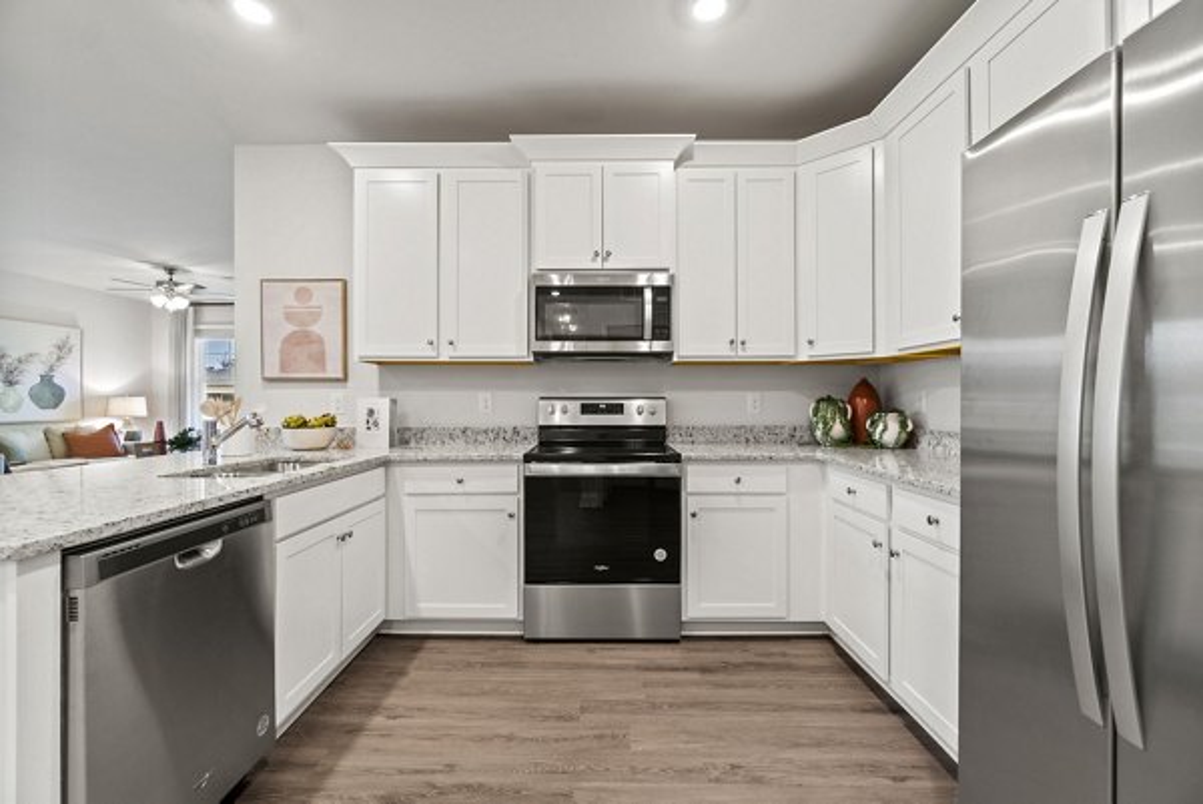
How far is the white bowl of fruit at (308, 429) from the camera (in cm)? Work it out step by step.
Endpoints: (281, 433), (337, 430)
Real size ≈ 28.4 cm
Apparent size = √((337 − 281)² + (433 − 430)²) = 56 px
Focal length ≈ 570 px
Depth = focal length × real size / apparent size = 570 × 28.4 / 56 = 289.1 cm
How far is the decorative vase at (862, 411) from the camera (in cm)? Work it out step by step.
Endpoints: (860, 378), (868, 442)
Real size ≈ 34.4 cm
Apparent size = √((868 − 860)² + (442 − 378)²) = 64 px
Depth = focal length × real size / apparent size = 570 × 34.4 / 64 = 306.4 cm
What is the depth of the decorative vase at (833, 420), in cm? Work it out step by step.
Endpoints: (829, 394), (829, 446)
Real size ≈ 27.6 cm
Apparent size = 446 − 394 = 52 px
Depth = focal length × real size / apparent size = 570 × 27.6 / 52 = 302.5 cm
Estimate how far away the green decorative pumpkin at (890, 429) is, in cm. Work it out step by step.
Endpoints: (866, 428), (914, 428)
Real size ≈ 24.2 cm
Apparent size = 914 − 866 = 48 px
Depth = focal length × real size / apparent size = 570 × 24.2 / 48 = 287.4 cm
